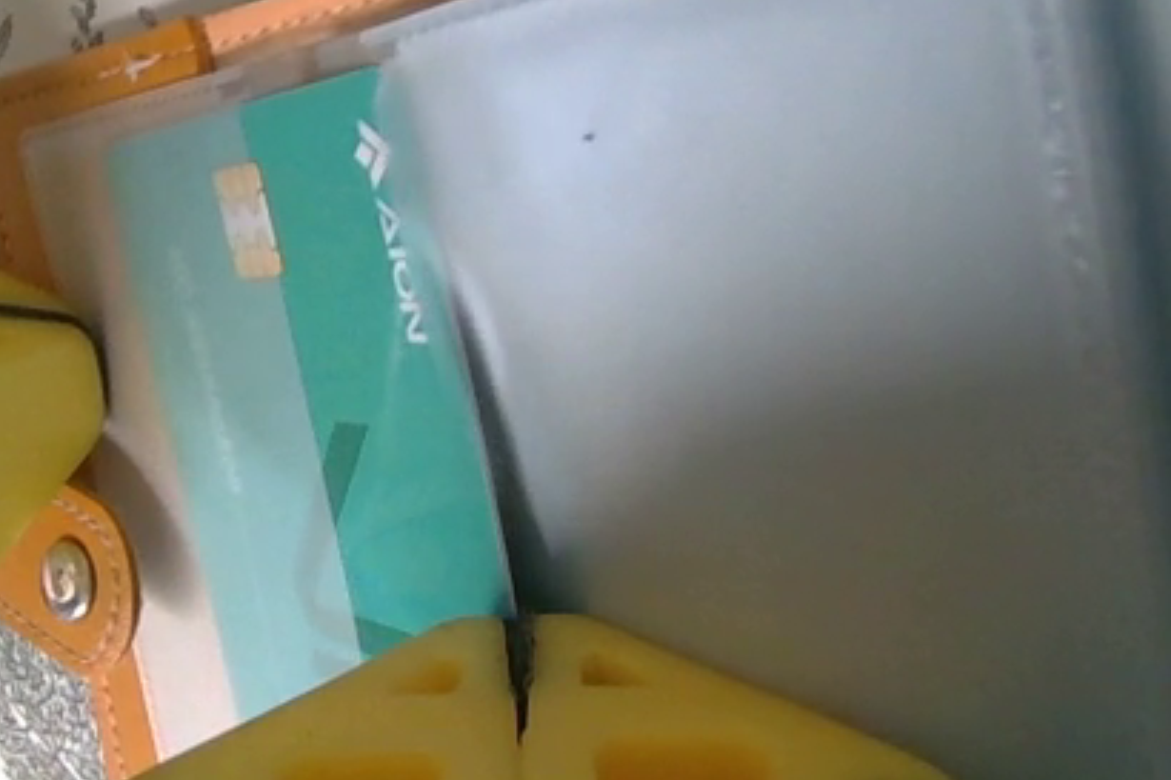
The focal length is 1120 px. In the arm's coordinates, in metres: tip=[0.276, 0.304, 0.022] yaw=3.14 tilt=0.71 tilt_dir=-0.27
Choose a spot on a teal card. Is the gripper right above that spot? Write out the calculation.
Teal card: at (312, 424)
Where the gripper would land: (536, 659)
Error right in the image ≈ -0.027 m
Error up in the image ≈ 0.014 m
Image right, in the arm's axes = (cos(yaw), sin(yaw)) = (cos(3.14), sin(3.14)) = (-1.000, 0.002)
Image up, in the arm's axes = (-sin(yaw), cos(yaw)) = (-0.002, -1.000)
Move = error right * image right + error up * image up = -0.027 * (-1.000, 0.002) + 0.014 * (-0.002, -1.000) = (0.027, -0.014) m
Goal = tip + move = (0.276, 0.304) + (0.027, -0.014) = (0.303, 0.290) m
Length of the move = sqrt(0.027^2 + (-0.014)^2) = 0.030 m
Lined up (within 0.02 m)? 0.030 >= 0.02, so no
